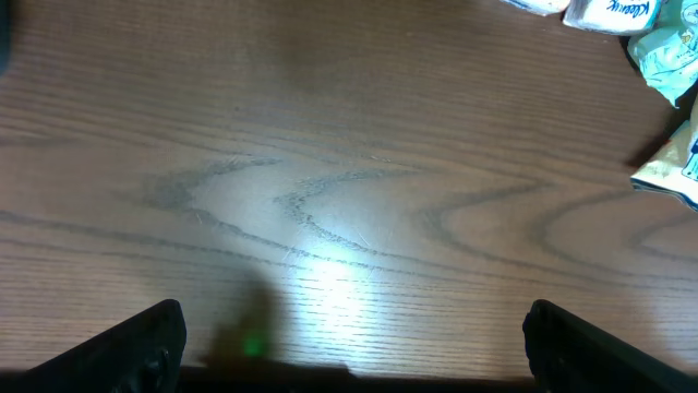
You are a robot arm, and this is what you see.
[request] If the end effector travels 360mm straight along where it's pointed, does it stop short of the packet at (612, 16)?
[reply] No
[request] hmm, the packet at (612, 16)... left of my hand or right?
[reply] Confirmed: right.
